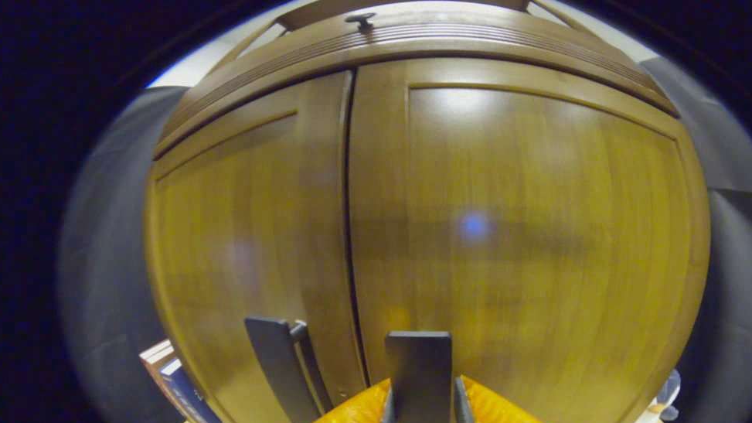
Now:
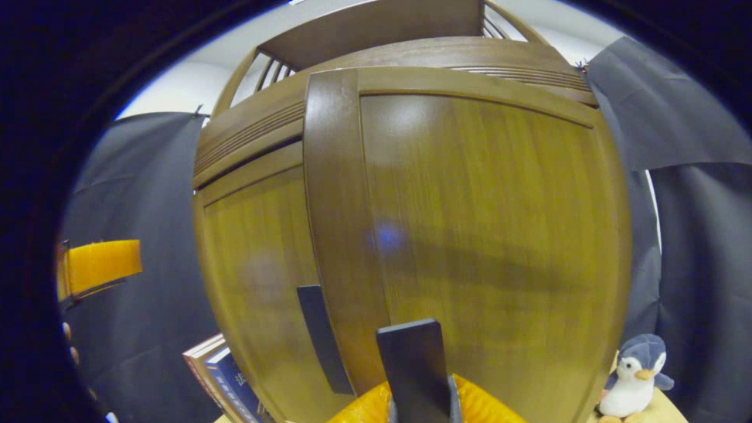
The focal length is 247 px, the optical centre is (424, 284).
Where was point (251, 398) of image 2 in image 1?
[210, 414]
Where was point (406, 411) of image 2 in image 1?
on the gripper
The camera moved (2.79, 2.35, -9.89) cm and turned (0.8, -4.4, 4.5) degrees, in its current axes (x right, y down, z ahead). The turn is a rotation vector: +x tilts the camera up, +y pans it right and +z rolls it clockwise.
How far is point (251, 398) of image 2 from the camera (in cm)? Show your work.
In image 1: (210, 414)
Lens distortion: too large to triangulate
Estimated depth ≈ 38.0 cm
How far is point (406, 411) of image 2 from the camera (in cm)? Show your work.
In image 1: it moves with the camera, so can't triangulate
Estimated depth ≈ 12.3 cm
